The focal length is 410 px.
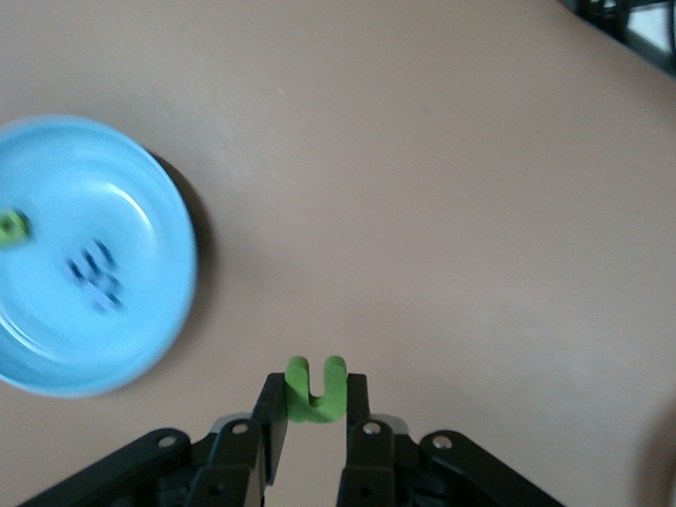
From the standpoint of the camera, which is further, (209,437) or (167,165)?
(167,165)

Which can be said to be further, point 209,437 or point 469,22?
point 469,22

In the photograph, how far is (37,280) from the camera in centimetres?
31.2

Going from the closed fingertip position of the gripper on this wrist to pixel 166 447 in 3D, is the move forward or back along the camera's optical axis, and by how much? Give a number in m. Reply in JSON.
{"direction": "back", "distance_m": 0.058}

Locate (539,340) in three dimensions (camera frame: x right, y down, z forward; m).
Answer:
(0.146, 0.061, 0.300)

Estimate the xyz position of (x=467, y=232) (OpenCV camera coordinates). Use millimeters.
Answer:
(93, -18, 301)

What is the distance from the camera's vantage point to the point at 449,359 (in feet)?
0.99

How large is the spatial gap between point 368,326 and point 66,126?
0.26 m

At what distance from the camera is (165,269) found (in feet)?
0.99

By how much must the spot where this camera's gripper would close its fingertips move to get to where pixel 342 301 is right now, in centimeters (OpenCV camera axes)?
(1.1, -3.0, 14.2)

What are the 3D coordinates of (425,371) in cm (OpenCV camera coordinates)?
(6.2, 8.4, 30.4)

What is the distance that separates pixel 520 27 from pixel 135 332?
36.1 centimetres

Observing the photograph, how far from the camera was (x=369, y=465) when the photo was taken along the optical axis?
3.78 inches

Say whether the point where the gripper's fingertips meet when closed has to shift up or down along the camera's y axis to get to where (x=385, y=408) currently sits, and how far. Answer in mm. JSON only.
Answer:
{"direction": "down", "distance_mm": 50}

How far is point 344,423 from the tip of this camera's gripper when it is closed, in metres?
0.16

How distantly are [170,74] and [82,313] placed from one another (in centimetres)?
19.4

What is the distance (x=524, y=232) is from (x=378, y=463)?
0.806 feet

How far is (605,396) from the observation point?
298 millimetres

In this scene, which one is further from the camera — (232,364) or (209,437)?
(232,364)

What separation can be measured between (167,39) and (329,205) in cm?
17.7

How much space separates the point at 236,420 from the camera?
120 mm

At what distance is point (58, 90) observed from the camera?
12.34 inches

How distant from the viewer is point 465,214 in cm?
30.1

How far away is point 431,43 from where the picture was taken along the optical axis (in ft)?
0.98

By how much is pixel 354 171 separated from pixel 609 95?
0.629 feet
